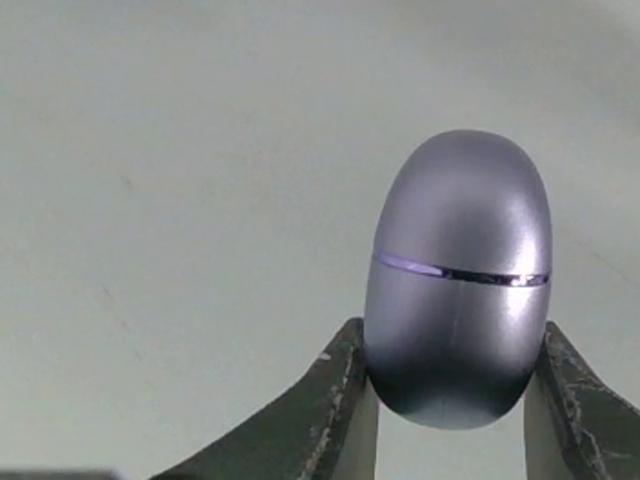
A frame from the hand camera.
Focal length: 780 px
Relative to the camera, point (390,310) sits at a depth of 112 millimeters.
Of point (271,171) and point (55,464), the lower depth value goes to point (55,464).
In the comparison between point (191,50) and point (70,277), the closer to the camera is point (70,277).
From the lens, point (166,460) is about 339 millimeters away.
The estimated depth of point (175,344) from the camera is 363 millimeters.
